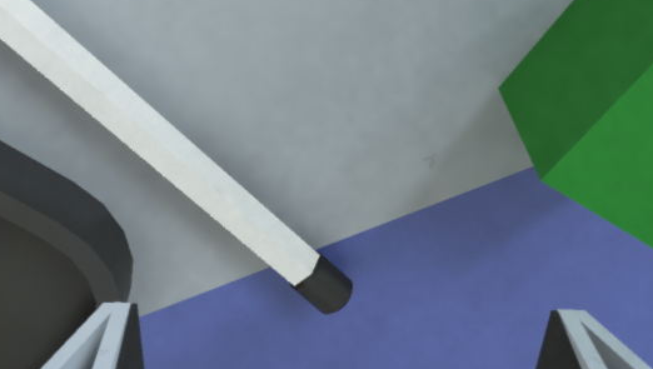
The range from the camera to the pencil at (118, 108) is 14 centimetres.
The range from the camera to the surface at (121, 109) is 14 centimetres.
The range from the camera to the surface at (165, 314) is 18 centimetres.
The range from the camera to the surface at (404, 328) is 18 centimetres.
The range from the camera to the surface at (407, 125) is 15 centimetres.
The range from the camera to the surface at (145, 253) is 17 centimetres.
